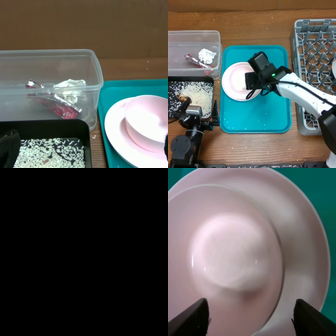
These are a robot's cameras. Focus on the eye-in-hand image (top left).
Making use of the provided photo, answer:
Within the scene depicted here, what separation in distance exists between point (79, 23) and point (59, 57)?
213mm

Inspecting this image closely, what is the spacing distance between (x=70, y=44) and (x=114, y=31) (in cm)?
17.3

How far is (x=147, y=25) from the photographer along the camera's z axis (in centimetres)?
55.9

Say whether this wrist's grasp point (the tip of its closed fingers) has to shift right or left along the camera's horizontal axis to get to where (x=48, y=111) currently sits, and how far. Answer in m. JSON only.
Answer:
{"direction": "left", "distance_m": 0.067}

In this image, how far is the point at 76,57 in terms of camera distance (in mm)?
403

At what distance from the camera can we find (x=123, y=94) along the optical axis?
0.406 m

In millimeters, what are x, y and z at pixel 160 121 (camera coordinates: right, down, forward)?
(159, 78, 306)

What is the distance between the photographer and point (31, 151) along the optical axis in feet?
0.876

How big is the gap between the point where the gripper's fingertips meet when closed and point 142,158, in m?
0.190

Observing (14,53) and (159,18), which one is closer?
(14,53)

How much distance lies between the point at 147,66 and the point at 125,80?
17.5 centimetres

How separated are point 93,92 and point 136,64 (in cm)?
38.4

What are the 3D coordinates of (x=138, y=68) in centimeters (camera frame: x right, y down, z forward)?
(20.0, -5.5, 54.1)

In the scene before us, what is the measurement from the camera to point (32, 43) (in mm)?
581

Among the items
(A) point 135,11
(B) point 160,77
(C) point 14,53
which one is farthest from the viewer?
(A) point 135,11

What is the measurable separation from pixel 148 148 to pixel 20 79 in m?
0.363

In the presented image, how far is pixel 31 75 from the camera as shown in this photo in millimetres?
432

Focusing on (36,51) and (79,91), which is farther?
(36,51)

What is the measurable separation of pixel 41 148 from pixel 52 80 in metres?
0.210

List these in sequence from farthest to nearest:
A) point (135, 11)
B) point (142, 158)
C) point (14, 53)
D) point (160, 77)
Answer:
point (135, 11) → point (160, 77) → point (14, 53) → point (142, 158)

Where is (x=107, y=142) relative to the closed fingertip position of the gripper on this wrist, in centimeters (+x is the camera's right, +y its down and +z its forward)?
(3.7, 7.1, 17.5)

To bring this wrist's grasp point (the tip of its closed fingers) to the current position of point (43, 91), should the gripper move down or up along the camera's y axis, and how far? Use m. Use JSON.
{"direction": "up", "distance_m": 0.022}

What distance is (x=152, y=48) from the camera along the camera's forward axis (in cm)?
60.8

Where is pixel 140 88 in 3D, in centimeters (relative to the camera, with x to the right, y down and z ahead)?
(16.4, 1.1, 43.1)

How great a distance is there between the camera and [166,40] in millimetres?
594

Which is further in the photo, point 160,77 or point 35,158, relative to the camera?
point 160,77

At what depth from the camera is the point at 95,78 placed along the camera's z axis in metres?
0.332
